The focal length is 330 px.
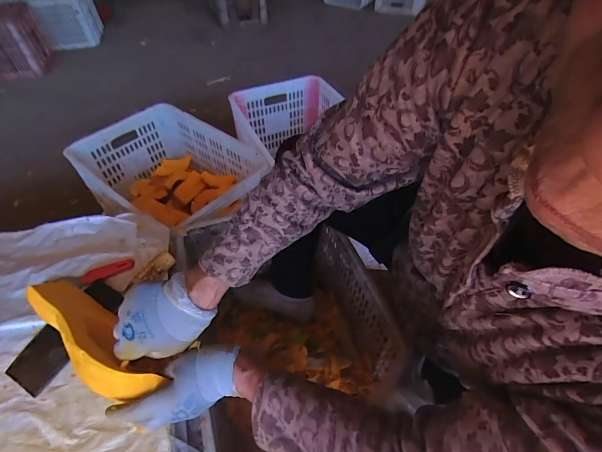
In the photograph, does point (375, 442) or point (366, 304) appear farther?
point (366, 304)

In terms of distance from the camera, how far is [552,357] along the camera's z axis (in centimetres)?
19.2

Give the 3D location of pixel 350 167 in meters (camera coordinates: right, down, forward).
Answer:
(0.050, -0.060, 0.341)

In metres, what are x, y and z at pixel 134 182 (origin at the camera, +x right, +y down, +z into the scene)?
(-0.651, -0.170, 1.306)

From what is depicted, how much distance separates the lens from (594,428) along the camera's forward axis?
166 millimetres

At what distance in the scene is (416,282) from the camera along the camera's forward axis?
0.46 metres

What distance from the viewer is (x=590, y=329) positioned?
17.0cm

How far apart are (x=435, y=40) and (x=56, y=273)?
72.8cm

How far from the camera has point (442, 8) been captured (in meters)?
0.22

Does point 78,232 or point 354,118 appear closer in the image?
point 354,118

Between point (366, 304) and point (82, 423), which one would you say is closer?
point (82, 423)

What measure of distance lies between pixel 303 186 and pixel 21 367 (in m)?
0.52

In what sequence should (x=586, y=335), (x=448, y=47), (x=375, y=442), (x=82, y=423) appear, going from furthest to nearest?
(x=82, y=423) > (x=375, y=442) > (x=448, y=47) > (x=586, y=335)

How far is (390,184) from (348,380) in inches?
22.69

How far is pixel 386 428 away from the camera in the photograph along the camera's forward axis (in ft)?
1.02

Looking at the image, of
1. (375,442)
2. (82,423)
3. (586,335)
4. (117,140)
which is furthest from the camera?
(117,140)

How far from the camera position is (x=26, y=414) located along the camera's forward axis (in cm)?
46.4

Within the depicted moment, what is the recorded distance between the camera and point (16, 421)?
0.46 meters

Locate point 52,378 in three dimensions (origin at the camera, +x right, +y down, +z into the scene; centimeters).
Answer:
(-36.9, 22.7, 49.8)

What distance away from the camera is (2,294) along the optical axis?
606mm

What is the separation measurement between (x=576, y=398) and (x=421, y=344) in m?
0.31

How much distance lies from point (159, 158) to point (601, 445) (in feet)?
4.84

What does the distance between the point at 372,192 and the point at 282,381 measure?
0.23m
